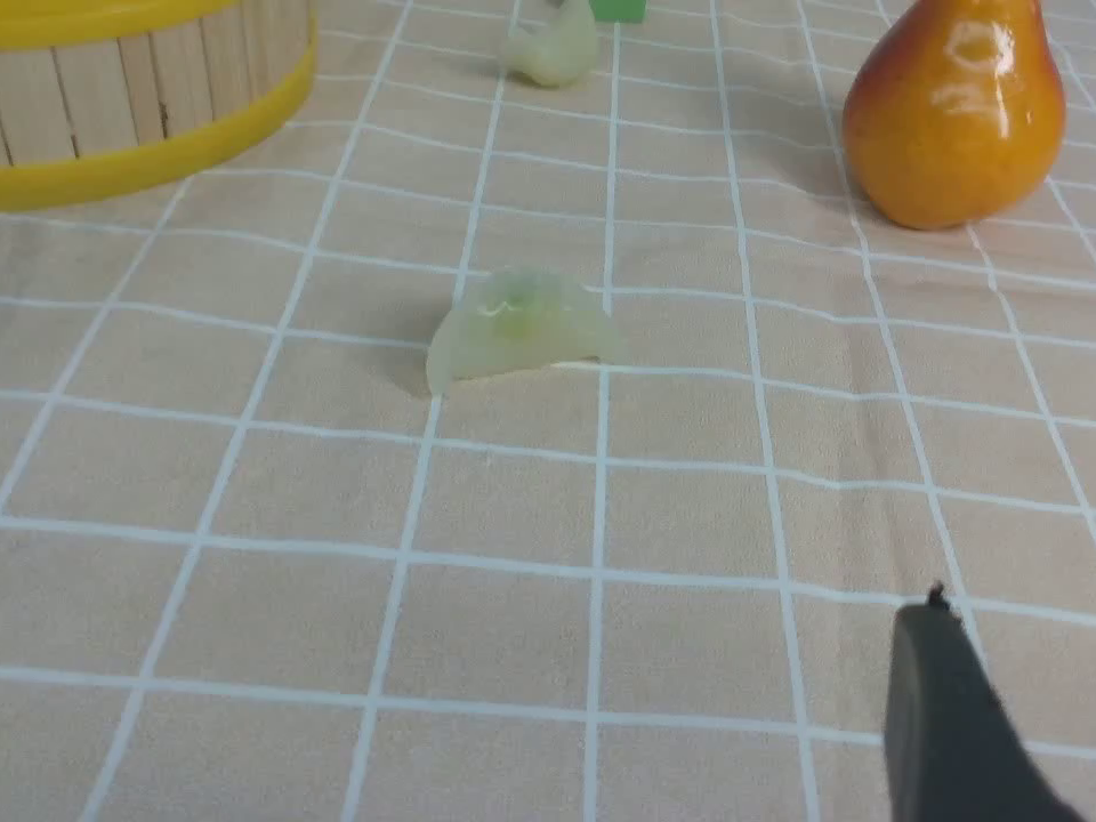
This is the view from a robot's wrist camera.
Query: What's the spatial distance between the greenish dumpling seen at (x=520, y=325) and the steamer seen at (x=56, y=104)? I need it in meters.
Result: approx. 0.160 meters
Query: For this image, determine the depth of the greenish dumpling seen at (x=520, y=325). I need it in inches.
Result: approx. 12.1 inches
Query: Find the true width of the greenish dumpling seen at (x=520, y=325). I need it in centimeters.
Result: approx. 3.0 centimeters
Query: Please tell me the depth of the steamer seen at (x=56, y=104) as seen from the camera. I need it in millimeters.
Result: approx. 320 millimeters
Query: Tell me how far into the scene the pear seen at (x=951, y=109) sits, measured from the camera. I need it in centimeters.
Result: approx. 37.5 centimeters
